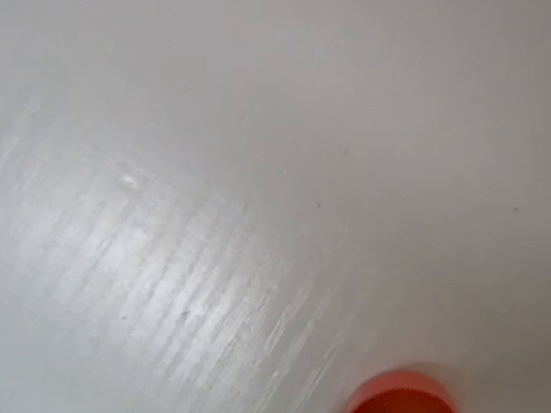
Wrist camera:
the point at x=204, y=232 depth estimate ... 11.4 cm
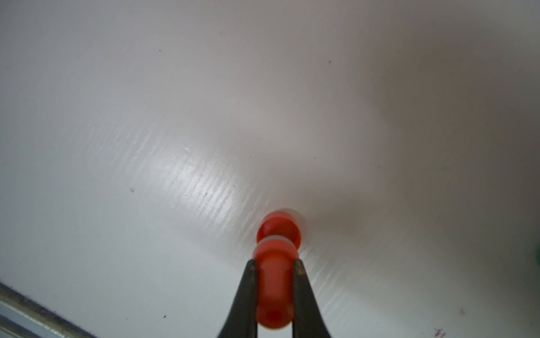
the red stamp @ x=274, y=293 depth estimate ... 7.3 cm
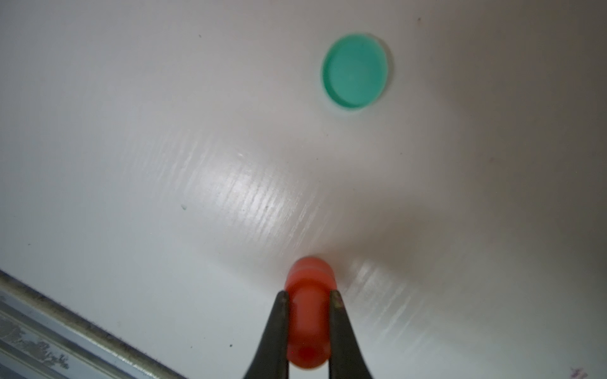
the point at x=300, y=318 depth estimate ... 7.4 cm
